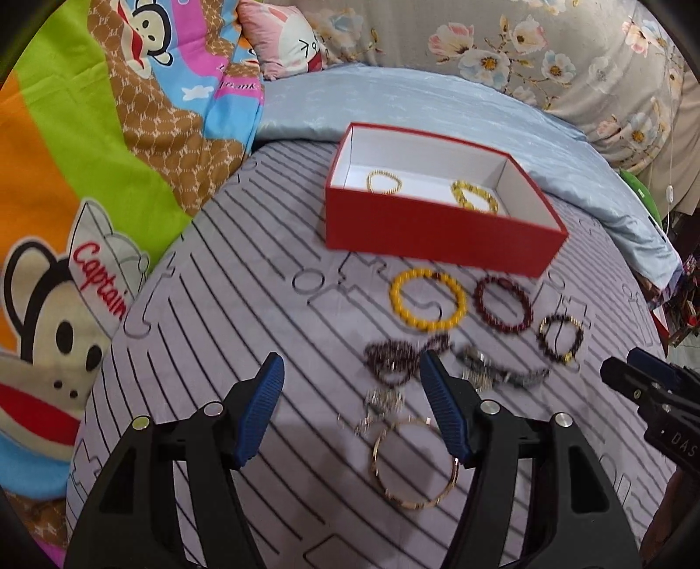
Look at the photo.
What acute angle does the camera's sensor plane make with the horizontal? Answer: 38°
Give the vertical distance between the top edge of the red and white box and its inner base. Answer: 2.5in
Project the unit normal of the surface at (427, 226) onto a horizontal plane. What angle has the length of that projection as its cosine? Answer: 1°
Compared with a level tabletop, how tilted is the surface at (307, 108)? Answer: 1°
